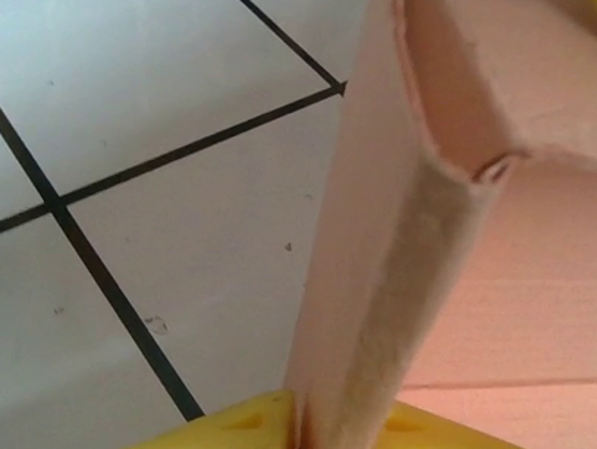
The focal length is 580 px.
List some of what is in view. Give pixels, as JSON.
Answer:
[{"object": "paper box", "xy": [553, 280]}]

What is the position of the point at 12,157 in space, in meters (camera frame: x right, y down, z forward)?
(-0.078, -0.018, 0.159)

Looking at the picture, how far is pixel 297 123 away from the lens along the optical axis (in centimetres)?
18.5

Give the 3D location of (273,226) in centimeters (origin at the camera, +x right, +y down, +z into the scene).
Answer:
(-0.7, 0.1, 16.0)

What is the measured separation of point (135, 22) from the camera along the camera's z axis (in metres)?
0.202

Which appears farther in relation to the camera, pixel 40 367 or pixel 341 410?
pixel 40 367

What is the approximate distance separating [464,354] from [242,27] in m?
0.142

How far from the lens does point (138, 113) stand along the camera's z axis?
0.176 metres

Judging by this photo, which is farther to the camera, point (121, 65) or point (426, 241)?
point (121, 65)

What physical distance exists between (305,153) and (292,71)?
39mm

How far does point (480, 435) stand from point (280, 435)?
2.6cm

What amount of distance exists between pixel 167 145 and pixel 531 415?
121mm

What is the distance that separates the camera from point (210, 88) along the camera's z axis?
0.619 feet

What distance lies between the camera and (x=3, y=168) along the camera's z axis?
6.15 inches

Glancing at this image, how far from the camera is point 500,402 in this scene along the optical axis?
5.45 inches

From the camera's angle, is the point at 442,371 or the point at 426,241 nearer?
the point at 426,241

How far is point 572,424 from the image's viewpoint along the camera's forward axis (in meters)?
0.139

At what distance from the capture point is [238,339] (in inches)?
5.44
